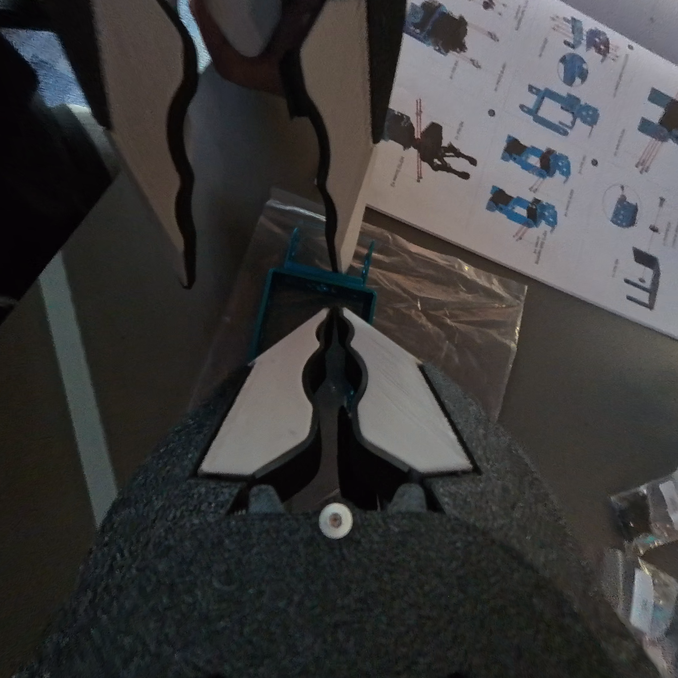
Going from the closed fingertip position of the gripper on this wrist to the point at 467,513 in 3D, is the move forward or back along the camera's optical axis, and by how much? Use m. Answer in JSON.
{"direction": "back", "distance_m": 0.096}

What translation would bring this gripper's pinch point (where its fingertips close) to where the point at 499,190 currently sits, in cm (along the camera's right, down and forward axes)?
(11.1, -8.7, 4.2)

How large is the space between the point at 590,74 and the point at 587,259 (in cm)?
14.1

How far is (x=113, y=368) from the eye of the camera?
149mm

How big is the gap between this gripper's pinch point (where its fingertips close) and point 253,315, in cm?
4.9

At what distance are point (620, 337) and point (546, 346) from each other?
0.194 ft

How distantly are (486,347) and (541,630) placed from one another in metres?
0.16

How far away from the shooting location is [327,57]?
0.10 meters

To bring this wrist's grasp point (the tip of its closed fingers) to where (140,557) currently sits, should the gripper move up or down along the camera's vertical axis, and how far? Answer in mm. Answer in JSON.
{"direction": "down", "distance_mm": 54}

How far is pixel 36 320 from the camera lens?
5.73 inches

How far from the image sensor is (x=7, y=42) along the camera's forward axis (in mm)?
190

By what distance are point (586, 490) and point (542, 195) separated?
20.0 centimetres

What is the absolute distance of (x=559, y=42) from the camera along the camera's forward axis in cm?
20.9

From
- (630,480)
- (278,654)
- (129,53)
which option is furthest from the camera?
(630,480)

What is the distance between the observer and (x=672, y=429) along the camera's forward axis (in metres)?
0.20

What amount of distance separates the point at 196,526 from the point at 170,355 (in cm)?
12.2

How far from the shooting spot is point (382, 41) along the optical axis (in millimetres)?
97

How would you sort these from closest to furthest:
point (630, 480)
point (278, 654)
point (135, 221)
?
point (278, 654)
point (135, 221)
point (630, 480)

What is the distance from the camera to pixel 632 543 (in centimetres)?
18.4

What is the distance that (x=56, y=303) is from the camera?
0.485ft

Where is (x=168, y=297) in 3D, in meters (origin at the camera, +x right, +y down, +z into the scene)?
(-0.094, -0.023, 0.157)

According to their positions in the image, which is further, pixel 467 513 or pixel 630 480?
pixel 630 480

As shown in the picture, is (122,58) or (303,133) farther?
(303,133)

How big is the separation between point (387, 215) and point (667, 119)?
0.784 ft

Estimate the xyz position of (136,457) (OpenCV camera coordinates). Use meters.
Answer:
(-0.104, 0.061, 0.147)

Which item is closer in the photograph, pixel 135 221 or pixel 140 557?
pixel 140 557

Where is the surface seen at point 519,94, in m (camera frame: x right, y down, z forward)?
(0.128, -0.173, 0.202)
